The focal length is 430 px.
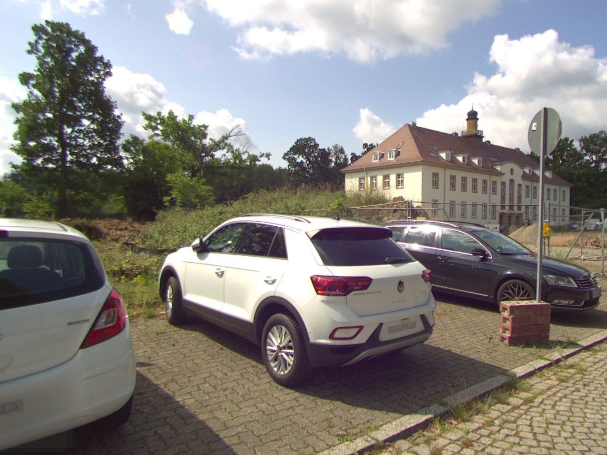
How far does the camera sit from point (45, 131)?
1798 inches

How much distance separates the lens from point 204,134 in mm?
71357

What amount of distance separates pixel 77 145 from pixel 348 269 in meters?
56.7

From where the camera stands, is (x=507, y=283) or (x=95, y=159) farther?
(x=95, y=159)

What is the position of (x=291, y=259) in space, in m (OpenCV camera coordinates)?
(-0.11, 0.30, 4.15)

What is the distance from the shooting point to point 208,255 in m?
5.30

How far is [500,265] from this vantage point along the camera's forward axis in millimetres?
7089

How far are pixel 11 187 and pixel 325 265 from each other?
58.0 m

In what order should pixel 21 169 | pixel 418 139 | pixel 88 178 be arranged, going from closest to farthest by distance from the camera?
1. pixel 21 169
2. pixel 88 178
3. pixel 418 139

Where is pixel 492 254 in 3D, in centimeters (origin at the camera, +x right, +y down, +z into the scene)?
(330, 45, 725)

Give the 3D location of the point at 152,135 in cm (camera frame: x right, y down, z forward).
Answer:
(-2232, -1311, 6496)

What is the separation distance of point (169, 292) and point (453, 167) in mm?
61217

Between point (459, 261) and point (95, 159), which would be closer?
point (459, 261)

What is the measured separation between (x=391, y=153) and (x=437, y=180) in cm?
792

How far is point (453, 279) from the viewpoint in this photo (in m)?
7.60

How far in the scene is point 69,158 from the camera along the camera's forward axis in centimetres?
5278

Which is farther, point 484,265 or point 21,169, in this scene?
point 21,169

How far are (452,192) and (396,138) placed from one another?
39.8 feet

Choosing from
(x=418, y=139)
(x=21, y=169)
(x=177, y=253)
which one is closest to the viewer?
(x=177, y=253)

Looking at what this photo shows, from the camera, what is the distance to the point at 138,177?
4899 centimetres

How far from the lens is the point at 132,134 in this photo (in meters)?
52.5

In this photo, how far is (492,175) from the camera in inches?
2687

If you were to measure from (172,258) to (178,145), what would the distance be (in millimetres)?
69151
